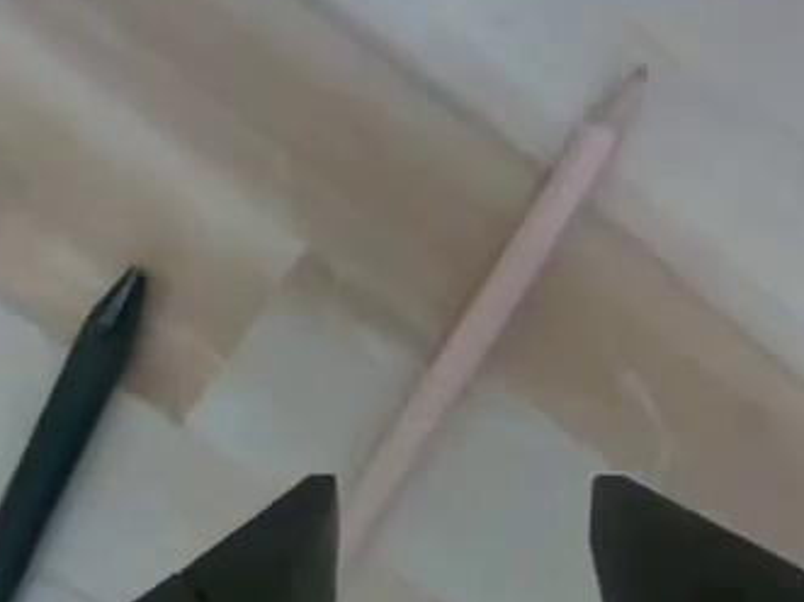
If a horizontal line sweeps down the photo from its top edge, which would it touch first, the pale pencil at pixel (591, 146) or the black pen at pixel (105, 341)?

the pale pencil

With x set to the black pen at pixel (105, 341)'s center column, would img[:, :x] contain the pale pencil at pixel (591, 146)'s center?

no

